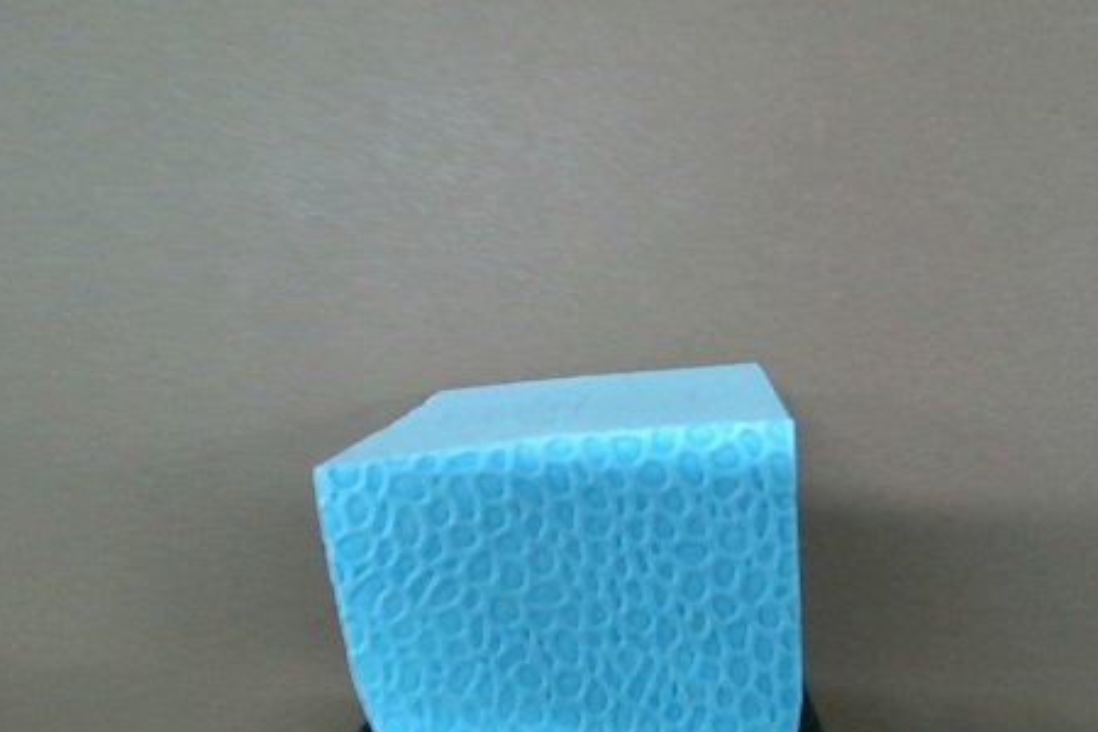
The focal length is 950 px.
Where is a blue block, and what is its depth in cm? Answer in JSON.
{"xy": [562, 557], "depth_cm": 11.4}
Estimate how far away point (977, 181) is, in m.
0.184
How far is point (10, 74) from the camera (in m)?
0.179
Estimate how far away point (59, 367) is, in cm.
17.9
